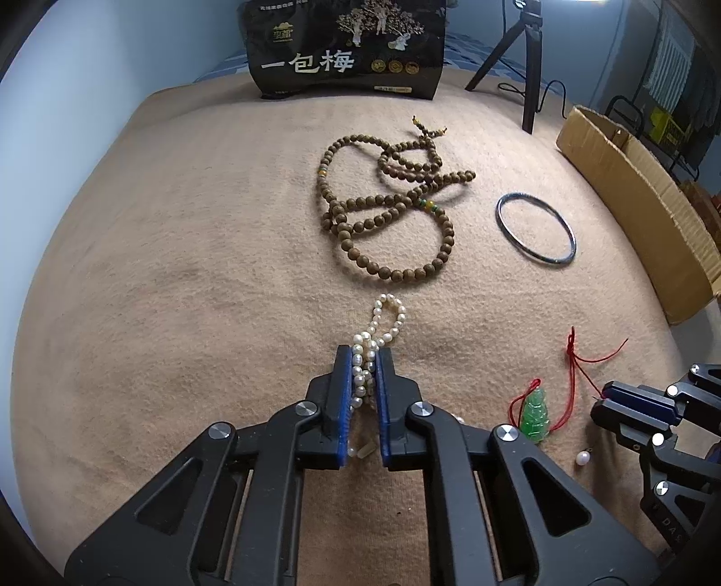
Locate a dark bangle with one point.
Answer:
(536,227)

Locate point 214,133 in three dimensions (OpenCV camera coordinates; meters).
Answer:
(-0.155, -0.160, 0.232)

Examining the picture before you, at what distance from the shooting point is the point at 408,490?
0.311 ft

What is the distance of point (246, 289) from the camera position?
0.141 metres

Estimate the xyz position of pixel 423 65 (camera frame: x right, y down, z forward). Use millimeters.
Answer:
(73, -256, 244)

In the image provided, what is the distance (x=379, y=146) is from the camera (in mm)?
213

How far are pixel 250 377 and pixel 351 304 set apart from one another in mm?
61

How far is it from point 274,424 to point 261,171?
7.25 inches

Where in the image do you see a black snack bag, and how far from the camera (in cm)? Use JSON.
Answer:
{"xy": [346, 49], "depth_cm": 23.4}

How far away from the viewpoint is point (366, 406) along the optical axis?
0.114 meters

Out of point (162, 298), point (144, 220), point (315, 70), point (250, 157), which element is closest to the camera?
point (162, 298)

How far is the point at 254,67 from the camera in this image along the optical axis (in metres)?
0.242

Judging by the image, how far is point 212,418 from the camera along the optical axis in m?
0.106

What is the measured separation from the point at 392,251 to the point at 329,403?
0.097 meters

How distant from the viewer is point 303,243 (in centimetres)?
15.7

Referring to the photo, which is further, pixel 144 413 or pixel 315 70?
pixel 315 70

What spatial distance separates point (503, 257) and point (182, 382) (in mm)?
195

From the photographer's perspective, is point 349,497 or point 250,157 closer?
point 349,497

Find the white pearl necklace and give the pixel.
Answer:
(385,318)

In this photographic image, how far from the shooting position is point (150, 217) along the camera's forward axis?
17.0cm
